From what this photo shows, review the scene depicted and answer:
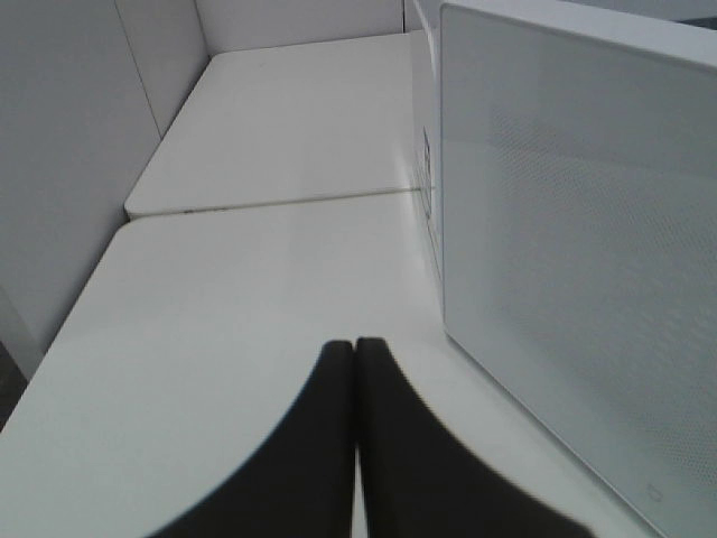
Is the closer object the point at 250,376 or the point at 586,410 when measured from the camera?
the point at 586,410

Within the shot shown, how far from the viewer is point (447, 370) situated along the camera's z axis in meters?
0.42

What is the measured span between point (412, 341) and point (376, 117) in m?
0.45

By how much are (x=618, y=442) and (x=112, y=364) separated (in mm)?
380

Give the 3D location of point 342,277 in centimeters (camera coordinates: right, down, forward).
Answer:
(-1.3, 3.1, 52.1)

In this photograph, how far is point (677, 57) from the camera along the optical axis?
0.19 meters

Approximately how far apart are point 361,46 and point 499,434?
0.86 m

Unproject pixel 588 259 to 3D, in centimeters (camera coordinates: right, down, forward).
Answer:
(11.3, 0.7, 27.2)

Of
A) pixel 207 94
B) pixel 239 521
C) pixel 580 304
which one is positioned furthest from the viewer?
pixel 207 94

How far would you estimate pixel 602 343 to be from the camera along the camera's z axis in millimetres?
286

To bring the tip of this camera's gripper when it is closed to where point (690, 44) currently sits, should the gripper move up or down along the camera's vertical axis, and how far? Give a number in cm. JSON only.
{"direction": "up", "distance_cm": 10.4}

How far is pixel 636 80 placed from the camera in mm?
212

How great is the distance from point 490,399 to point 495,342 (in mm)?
45

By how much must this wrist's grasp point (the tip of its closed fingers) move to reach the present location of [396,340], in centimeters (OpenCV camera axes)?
(3.2, 4.6, 32.7)

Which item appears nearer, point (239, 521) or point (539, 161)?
point (239, 521)

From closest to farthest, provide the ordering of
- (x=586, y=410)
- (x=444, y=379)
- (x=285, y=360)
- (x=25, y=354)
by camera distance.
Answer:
(x=586, y=410)
(x=444, y=379)
(x=285, y=360)
(x=25, y=354)

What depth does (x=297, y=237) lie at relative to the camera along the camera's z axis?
0.58 metres

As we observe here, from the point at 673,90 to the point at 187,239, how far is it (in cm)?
50.3

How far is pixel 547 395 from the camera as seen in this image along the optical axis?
0.35 m

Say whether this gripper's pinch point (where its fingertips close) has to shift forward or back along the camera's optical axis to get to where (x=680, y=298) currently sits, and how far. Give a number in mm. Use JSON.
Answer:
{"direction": "forward", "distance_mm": 113}

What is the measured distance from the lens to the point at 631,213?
0.24m

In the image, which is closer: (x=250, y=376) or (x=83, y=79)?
(x=250, y=376)

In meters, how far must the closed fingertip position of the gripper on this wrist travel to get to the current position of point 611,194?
0.18

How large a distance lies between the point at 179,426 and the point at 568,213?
0.999ft

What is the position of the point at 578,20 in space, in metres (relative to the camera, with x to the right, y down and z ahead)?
(0.094, -0.094, 0.235)

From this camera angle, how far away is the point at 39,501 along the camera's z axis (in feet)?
1.20

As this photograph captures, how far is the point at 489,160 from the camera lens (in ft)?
1.02
